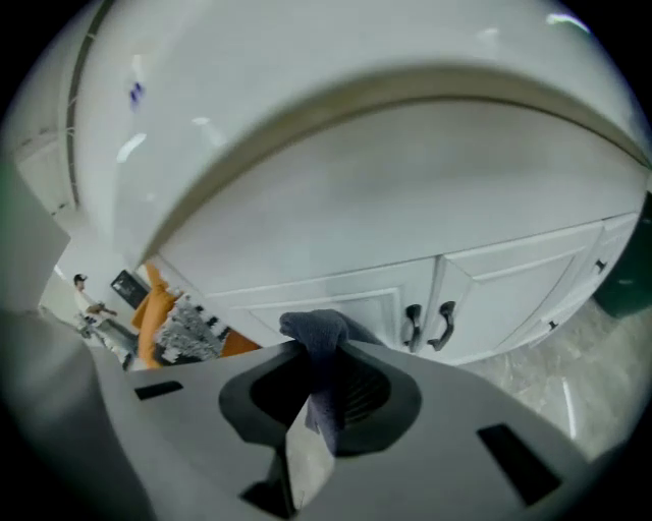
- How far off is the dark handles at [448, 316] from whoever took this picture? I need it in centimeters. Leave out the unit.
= 13.7
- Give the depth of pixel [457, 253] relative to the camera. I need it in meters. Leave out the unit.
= 0.095
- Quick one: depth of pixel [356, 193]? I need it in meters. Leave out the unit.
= 0.079
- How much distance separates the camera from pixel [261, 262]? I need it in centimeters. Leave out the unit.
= 12.7
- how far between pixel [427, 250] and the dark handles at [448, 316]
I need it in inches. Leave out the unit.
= 3.9
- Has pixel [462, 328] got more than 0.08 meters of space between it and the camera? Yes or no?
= yes
